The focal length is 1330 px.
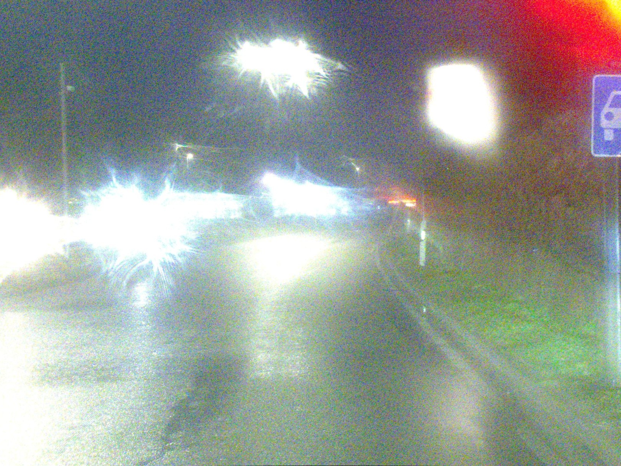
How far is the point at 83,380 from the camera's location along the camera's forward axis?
37.6 ft

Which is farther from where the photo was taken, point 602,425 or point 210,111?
point 210,111

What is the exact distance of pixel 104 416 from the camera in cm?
961

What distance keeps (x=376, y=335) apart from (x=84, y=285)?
35.2ft

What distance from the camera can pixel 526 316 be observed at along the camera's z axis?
1559 centimetres

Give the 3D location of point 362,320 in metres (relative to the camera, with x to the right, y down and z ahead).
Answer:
(0.69, 1.16, 17.75)

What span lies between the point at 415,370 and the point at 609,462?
4.47m

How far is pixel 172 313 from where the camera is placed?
1824 cm

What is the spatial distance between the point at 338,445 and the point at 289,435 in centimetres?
50

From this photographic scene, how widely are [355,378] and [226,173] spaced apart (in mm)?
59287

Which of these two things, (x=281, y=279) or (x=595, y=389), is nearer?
(x=595, y=389)

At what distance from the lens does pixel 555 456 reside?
27.5 ft

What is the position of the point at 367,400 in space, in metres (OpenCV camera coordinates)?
(0.45, 1.32, 10.49)

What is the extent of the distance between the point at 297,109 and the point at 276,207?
5264 millimetres

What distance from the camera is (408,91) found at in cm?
2451

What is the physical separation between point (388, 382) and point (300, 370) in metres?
0.96

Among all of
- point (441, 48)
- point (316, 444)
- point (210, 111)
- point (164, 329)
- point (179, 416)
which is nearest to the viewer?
point (316, 444)

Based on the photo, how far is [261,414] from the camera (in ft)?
32.0

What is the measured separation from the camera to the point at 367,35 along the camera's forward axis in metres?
24.3

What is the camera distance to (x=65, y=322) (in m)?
16.9

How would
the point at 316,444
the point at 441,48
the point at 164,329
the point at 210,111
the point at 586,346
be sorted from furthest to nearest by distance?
1. the point at 210,111
2. the point at 441,48
3. the point at 164,329
4. the point at 586,346
5. the point at 316,444

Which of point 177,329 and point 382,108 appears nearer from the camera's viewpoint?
point 177,329

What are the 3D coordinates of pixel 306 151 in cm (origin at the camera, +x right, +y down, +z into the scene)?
(-21, -431, 7061)
